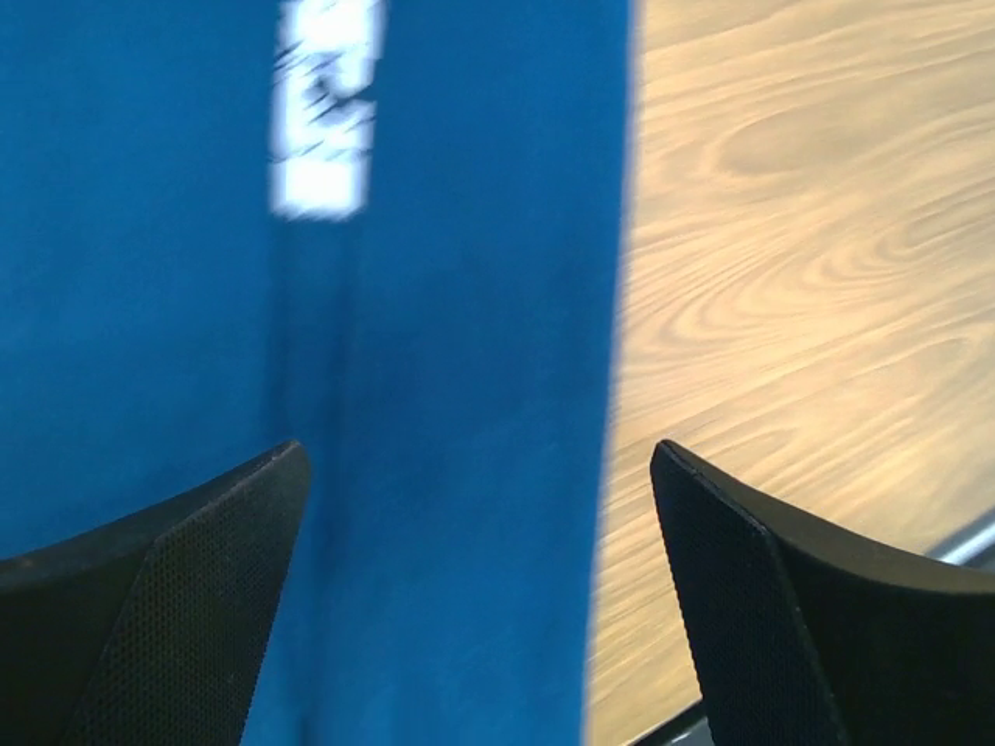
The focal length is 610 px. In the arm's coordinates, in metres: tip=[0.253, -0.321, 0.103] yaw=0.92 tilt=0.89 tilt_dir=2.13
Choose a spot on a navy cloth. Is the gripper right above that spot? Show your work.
Navy cloth: pixel (423, 338)
Where the gripper would land: (394, 419)
Error right in the image ≈ 0.011 m
Error up in the image ≈ 0.030 m
Image right, in the arm's axes = (cos(yaw), sin(yaw)) = (cos(0.92), sin(0.92)) = (0.606, 0.796)
Image up, in the arm's axes = (-sin(yaw), cos(yaw)) = (-0.796, 0.606)
Move = error right × image right + error up × image up = 0.011 × (0.606, 0.796) + 0.030 × (-0.796, 0.606) = (-0.017, 0.027) m
New position = tip + move = (0.253, -0.321) + (-0.017, 0.027) = (0.236, -0.294) m
Distance to move = √((-0.017)² + 0.027²) = 0.032 m
Lined up (within 0.02 m)? 0.032 ≥ 0.02, so no
